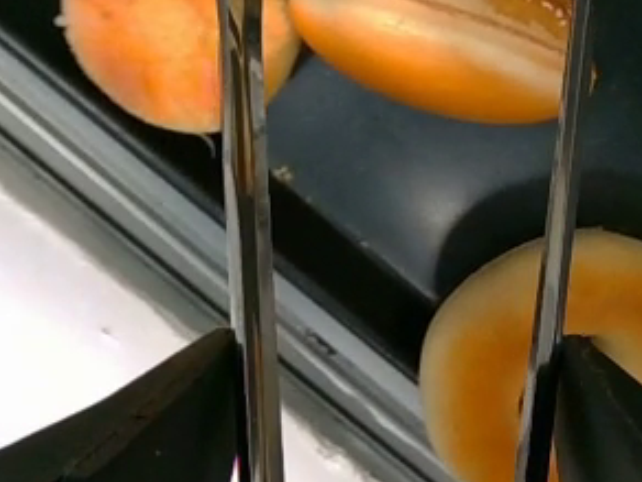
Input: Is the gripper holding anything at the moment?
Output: No, there is nothing held between its two metal fingers.
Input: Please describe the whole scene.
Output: Two shiny metal gripper fingers with dark bases reach over a black tray-like surface with a raised grey edge. Three orange-tan, bread-like items sit on it: a rounded one at the top left, a long one at the top, and a ring-shaped one at the lower right. A plain white surface fills the lower left.
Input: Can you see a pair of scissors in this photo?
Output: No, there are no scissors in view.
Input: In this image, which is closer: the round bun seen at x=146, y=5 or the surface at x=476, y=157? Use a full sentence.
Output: Comparing the round bun seen at x=146, y=5 with the surface at x=476, y=157, the nearer to the camera is the round bun seen at x=146, y=5.
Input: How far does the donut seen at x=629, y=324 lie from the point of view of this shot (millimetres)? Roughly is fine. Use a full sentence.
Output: From the viewpoint of this photo, the donut seen at x=629, y=324 is 247 millimeters away.
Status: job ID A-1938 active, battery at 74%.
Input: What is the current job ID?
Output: A-1938
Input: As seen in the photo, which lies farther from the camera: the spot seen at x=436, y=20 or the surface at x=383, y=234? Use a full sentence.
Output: Of the spot seen at x=436, y=20 and the surface at x=383, y=234, the more distant from the viewpoint is the surface at x=383, y=234.
